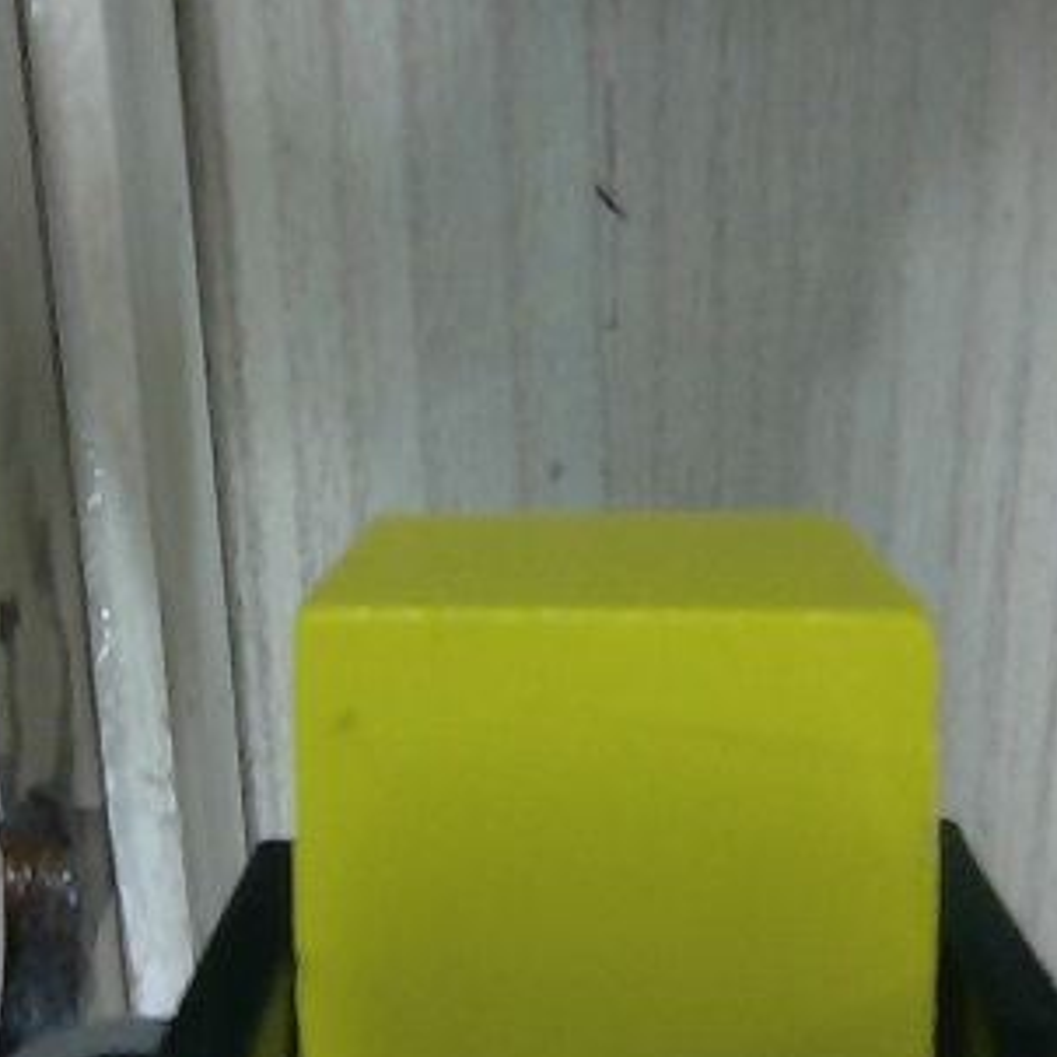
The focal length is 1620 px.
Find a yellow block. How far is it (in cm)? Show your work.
Position in the image: (617, 887)
Edge pixels: (299, 840), (932, 840)
Apparent size = 932 - 299 = 633 px
Actual size: about 5.1 cm
Distance = focal length * actual size / apparent size = 1620 * 5.1 / 633 = 13.1 cm
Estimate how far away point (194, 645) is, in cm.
20.9
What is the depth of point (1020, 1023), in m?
0.12
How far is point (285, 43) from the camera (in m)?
0.21
